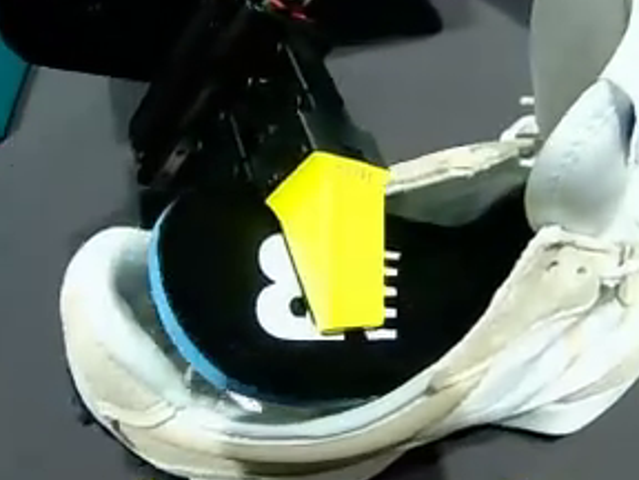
* **the black insole at pixel (240, 312) camera depth (cm):** 10
* **farther item, the spot at pixel (291, 14) vs the spot at pixel (103, 96):** spot at pixel (103, 96)
* **the spot at pixel (174, 81) camera range (cm):** 15
* **the spot at pixel (351, 81) distance from lens (cm):** 30
* **closest to lens, the spot at pixel (234, 261) or the spot at pixel (380, 36):** spot at pixel (234, 261)
* **real distance the spot at pixel (380, 36) to the black insole at pixel (240, 312) (cm):** 29
* **the spot at pixel (260, 385) depth (from camera) (cm):** 10
* **true distance the spot at pixel (174, 81) to the spot at pixel (234, 261) (cm):** 8
